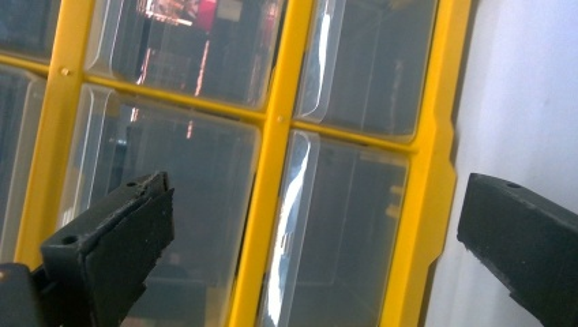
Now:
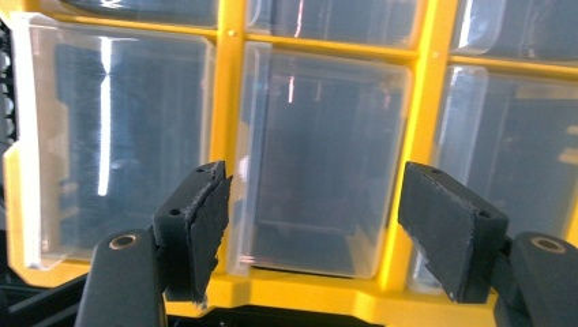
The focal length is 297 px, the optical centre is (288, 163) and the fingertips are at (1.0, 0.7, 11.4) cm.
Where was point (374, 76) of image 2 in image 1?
[224, 132]
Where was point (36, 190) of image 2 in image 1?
out of view
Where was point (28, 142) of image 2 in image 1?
out of view
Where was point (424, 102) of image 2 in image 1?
[269, 160]
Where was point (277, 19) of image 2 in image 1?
[121, 65]
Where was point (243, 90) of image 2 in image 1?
[75, 135]
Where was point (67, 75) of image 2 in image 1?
out of view
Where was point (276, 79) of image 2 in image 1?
[117, 126]
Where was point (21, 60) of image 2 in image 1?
out of view
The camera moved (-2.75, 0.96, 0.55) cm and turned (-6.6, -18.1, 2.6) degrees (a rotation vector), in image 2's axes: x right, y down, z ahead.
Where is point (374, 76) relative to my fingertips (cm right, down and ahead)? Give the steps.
In image 1: (224, 132)
Lens distortion: small
Corrected for the turn = (224, 132) rotated by (6.6, 18.1, -2.6) degrees = (317, 98)
Parallax in x = 317 - 374 = -57 px
Pixels from centre = 317 - 288 = 29 px
Depth = (focal length * move right - pixels from centre * move ahead) / parallax = (297 * (-2.75) - 29 * 0.55) / (-57) = (-816.75 - 15.95) / (-57) = -832.7 / (-57) = 14.6 cm
Right of the camera = (x - centre x) * depth / focal length = (374 - 288) * 14.6 / 297 = 4.2 cm
Down from the camera = (y - centre y) * depth / focal length = (76 - 163) * 14.6 / 297 = -4.3 cm
Offset = (right, down, depth) - fingertips = (4.2, -4.3, 14.6) - (1.0, 0.7, 11.4) = (3.2, -5.0, 3.2) cm
Between the fingers? no
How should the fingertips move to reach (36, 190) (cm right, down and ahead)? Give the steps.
In image 1: out of view, so can't triangulate
Estimated depth: about 14.2 cm
Right of the camera: about -12.2 cm
Down from the camera: about 1.3 cm
Offset = (right, down, depth) - fingertips = (-12.2, 1.3, 14.2) - (1.0, 0.7, 11.4) = (-13.2, 0.6, 2.8) cm
Between the fingers? no
